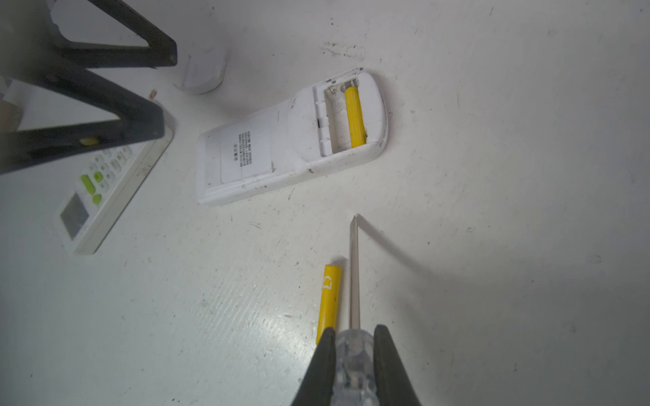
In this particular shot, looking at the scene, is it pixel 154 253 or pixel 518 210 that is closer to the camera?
pixel 518 210

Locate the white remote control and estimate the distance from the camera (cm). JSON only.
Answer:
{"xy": [267, 154], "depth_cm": 15.9}

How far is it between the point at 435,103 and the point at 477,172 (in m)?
0.05

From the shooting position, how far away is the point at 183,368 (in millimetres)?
160

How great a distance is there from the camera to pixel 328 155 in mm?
146

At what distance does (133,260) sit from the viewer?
19.5 centimetres

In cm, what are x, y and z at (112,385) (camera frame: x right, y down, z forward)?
(-18.5, 12.5, 17.6)

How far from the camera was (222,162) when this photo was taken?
0.17 meters

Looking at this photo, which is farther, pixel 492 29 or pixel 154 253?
pixel 154 253

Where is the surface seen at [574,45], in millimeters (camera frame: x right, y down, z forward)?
(126, -90, 127)

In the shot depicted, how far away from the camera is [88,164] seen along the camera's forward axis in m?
0.22

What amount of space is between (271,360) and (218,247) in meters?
0.08

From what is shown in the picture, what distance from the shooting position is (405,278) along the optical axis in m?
0.13

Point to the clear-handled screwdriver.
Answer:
(355,274)

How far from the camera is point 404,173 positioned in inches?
5.50

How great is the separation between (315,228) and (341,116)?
7.6 centimetres

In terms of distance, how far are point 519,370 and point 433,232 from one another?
7.0 centimetres

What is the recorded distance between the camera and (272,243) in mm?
157

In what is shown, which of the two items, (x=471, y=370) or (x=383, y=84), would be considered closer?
(x=471, y=370)
